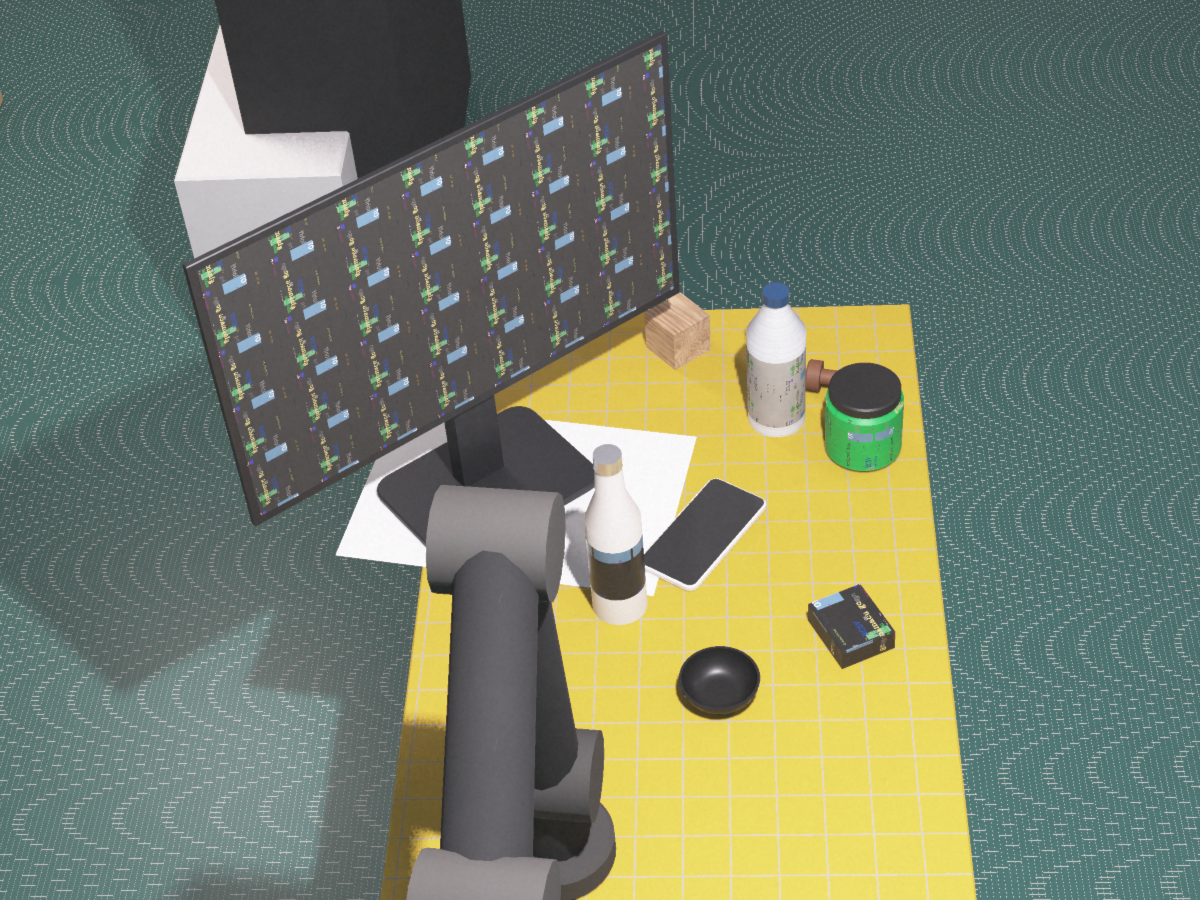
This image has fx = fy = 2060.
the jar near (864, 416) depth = 2.30 meters
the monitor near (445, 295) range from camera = 2.16 meters
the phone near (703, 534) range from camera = 2.29 meters
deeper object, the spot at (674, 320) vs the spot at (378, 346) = the spot at (674, 320)
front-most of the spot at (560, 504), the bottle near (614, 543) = the spot at (560, 504)
